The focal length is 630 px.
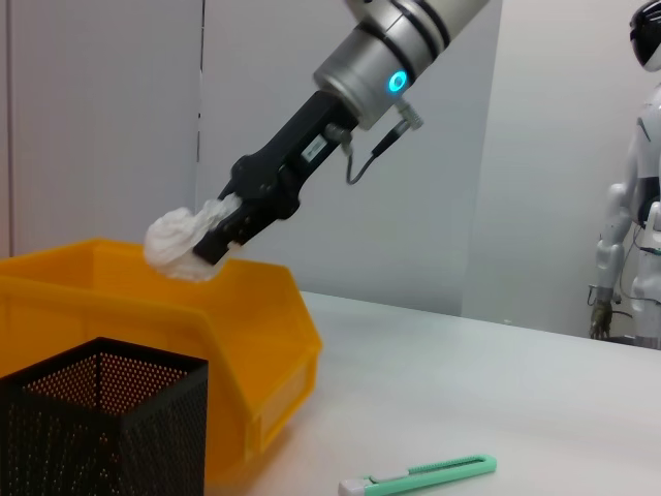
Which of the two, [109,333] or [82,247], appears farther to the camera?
[82,247]

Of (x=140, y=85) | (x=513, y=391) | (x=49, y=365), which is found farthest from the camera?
(x=140, y=85)

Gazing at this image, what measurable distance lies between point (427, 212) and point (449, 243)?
5.2cm

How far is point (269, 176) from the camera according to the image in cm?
46.5

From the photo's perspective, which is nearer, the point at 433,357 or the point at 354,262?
the point at 433,357

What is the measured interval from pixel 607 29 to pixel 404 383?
6.456 feet

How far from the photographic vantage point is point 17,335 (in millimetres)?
422

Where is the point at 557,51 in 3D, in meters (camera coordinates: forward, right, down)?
(2.177, 0.800, -0.684)

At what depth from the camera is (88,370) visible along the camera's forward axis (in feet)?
1.134

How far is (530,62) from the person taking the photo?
7.235ft

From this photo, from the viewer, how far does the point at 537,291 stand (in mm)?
2329

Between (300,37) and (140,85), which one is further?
(300,37)

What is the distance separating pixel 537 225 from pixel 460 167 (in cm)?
157.2

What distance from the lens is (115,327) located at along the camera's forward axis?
395 millimetres

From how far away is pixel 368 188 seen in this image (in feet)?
2.813

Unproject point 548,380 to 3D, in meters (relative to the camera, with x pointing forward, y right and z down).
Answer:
(0.627, 0.223, 0.129)

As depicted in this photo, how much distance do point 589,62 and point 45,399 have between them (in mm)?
2257

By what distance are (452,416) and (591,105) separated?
1945 millimetres

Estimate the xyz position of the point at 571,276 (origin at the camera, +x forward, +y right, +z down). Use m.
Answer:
(2.285, 0.893, 0.093)

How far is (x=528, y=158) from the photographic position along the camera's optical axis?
2254mm

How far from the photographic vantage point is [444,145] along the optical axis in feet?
2.705

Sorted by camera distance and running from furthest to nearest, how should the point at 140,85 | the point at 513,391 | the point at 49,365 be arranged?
the point at 140,85, the point at 513,391, the point at 49,365

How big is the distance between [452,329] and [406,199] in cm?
19.0
